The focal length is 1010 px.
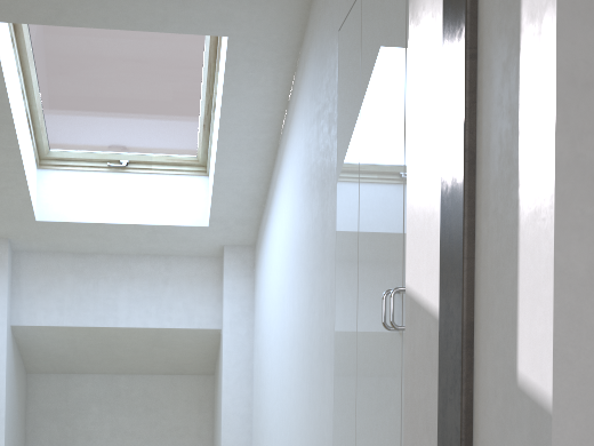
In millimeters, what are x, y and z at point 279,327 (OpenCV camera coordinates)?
(-95, 558, 5388)

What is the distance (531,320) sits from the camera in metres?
1.36

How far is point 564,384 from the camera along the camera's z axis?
50.2 inches

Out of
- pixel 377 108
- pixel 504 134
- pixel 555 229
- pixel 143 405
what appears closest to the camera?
pixel 555 229

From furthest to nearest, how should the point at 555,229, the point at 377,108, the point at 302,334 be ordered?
1. the point at 302,334
2. the point at 377,108
3. the point at 555,229

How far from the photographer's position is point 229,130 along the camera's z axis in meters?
5.52

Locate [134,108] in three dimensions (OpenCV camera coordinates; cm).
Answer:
(-94, -65, 598)

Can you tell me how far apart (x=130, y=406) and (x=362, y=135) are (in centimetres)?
461

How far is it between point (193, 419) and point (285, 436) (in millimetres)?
2588

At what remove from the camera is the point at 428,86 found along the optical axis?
1.96 meters

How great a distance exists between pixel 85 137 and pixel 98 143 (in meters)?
0.10

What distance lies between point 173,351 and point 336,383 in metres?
3.55

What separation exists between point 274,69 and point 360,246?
192 cm

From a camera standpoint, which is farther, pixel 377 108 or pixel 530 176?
pixel 377 108

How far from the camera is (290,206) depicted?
5.10 meters

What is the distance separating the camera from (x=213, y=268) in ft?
22.4

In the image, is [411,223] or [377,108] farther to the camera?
[377,108]

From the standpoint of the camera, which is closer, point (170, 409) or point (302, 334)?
point (302, 334)

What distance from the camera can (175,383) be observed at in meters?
7.52

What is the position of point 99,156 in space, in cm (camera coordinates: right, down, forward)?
(-121, -40, 638)

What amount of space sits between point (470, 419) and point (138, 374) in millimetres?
6124

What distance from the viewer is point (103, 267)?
672 centimetres

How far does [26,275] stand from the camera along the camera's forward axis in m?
6.65
